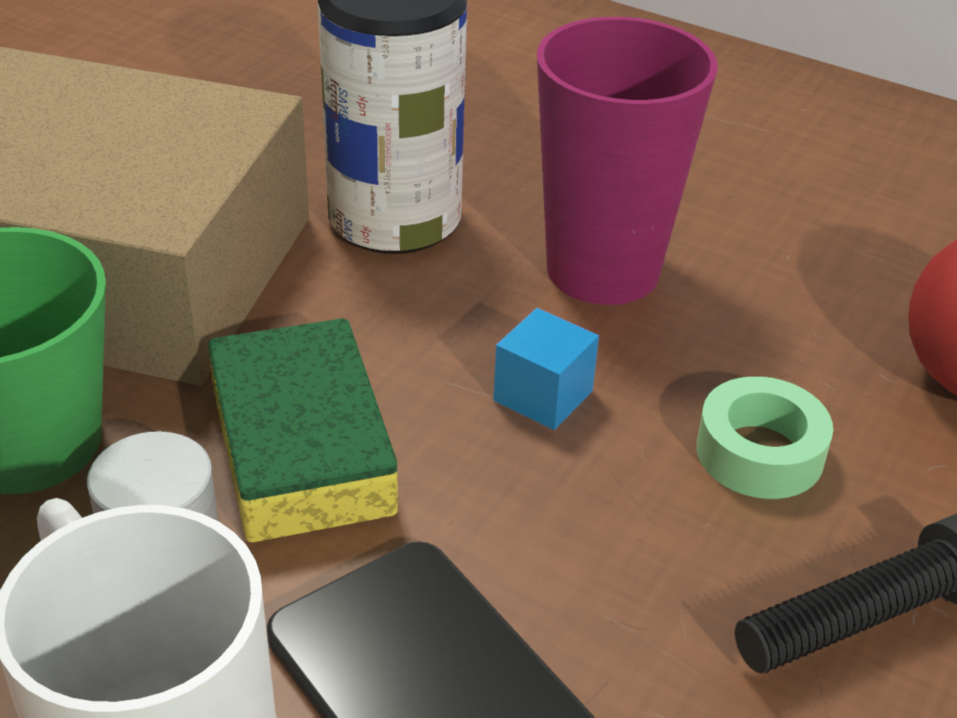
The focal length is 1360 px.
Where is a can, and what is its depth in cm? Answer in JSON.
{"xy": [393, 120], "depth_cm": 60.4}
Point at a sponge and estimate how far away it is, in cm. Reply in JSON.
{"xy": [302, 430], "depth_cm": 51.9}
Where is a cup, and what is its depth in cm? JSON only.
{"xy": [617, 149], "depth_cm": 56.7}
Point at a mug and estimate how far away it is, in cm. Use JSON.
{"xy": [135, 619], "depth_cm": 44.4}
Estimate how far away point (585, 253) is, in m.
0.612
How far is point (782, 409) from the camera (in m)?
0.562
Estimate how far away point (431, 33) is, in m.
0.583
